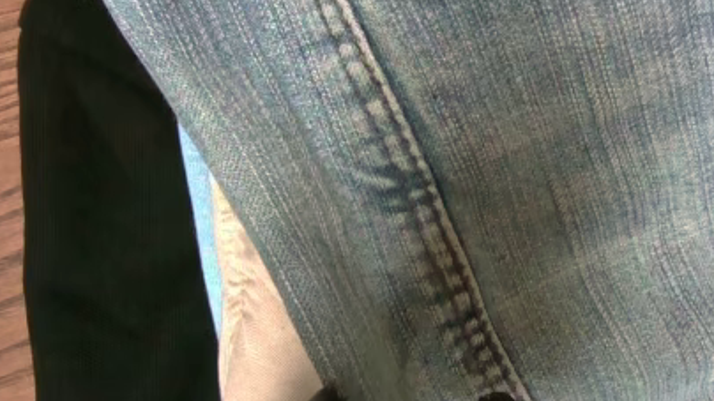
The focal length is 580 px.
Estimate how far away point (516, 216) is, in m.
0.104
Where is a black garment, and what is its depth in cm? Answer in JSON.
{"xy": [119, 313], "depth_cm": 15.2}
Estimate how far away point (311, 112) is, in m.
0.094
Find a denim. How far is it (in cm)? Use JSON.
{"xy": [582, 124], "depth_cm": 9.9}
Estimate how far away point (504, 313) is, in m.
0.108
